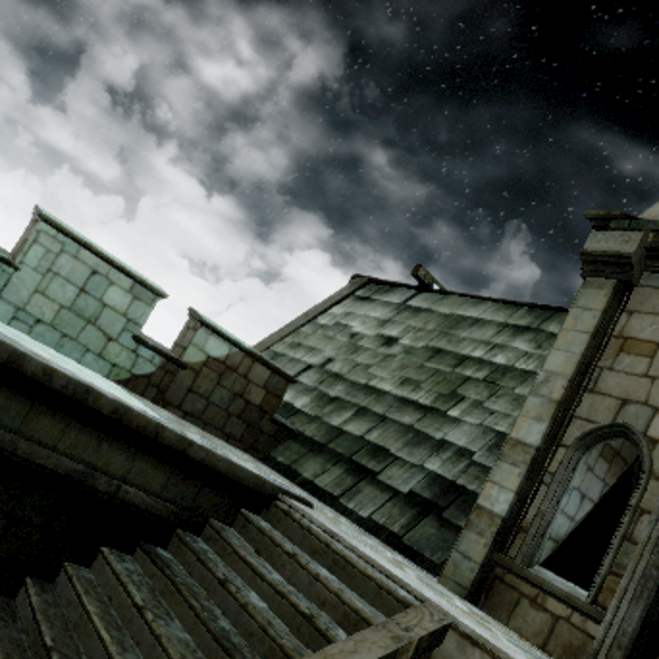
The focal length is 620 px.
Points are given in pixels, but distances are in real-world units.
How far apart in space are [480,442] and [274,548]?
5.10 m

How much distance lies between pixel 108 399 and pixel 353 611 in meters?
2.75

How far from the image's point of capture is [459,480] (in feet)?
31.8

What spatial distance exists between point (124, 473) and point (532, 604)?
450cm

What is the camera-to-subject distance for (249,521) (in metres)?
6.52

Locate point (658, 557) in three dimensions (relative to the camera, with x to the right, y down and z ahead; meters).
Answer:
(3.03, 2.17, 6.57)

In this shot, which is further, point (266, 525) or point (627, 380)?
point (627, 380)

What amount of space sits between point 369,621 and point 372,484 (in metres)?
5.03

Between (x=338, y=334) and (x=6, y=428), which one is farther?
(x=338, y=334)

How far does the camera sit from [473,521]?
25.4ft

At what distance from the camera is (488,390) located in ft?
37.7

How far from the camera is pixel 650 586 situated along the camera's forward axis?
649 cm

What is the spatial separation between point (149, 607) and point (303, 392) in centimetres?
827

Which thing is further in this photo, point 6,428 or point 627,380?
point 627,380

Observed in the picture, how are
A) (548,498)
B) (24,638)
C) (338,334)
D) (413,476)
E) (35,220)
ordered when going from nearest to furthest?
(24,638) < (548,498) < (35,220) < (413,476) < (338,334)

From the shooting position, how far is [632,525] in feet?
22.5

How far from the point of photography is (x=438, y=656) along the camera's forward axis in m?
4.95

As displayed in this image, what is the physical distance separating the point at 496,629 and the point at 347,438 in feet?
17.5

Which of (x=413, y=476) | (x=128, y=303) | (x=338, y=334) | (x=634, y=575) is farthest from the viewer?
(x=338, y=334)

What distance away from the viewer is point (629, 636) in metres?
6.39

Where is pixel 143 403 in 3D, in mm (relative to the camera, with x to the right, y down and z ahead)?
(-2707, 1077, 8572)

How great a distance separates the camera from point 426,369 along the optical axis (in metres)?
12.7

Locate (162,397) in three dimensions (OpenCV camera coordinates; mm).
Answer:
(-2821, 1151, 9991)
